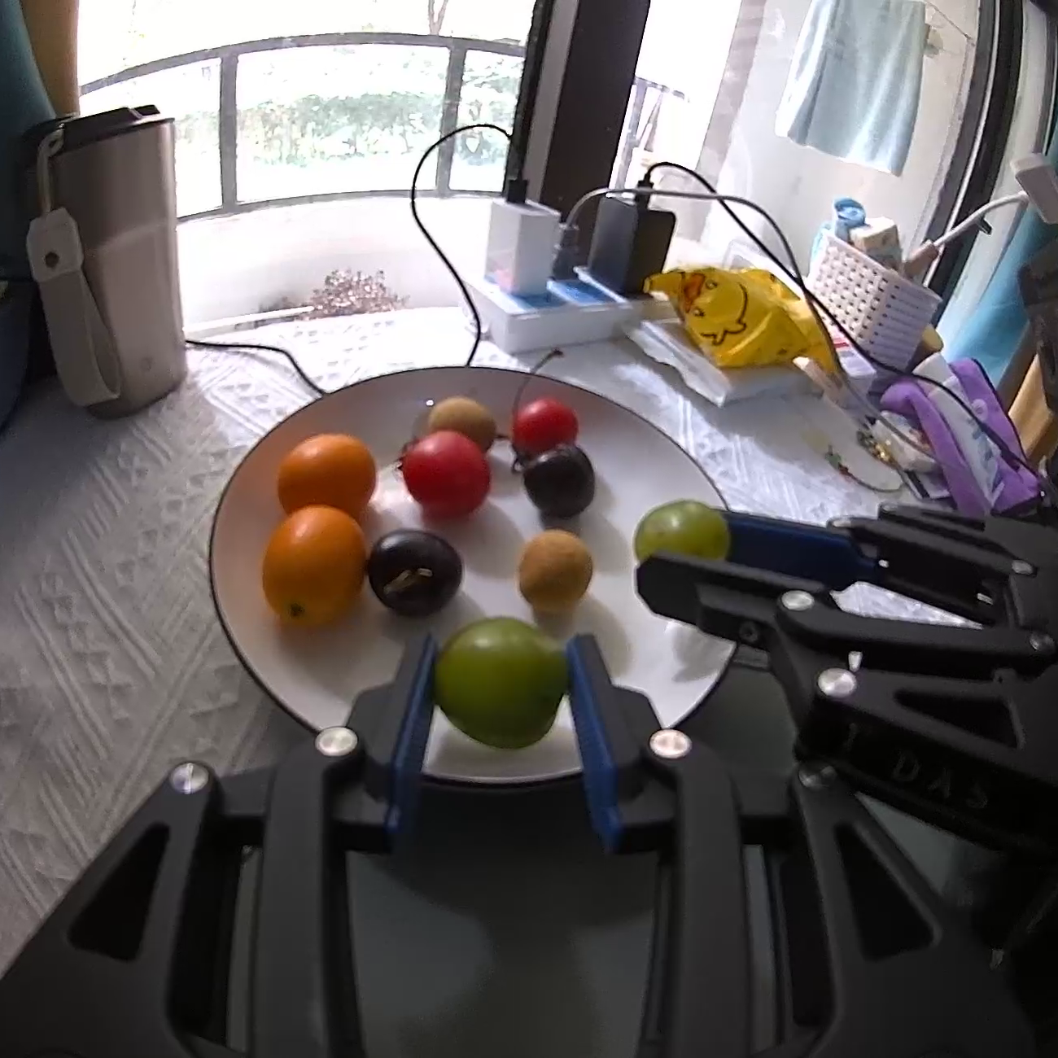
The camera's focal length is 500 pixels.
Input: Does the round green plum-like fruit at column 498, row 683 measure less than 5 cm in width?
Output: yes
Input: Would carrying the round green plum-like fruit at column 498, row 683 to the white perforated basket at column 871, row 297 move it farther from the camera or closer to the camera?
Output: farther
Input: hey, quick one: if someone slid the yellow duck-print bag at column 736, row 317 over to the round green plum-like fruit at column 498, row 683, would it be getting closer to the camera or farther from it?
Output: closer
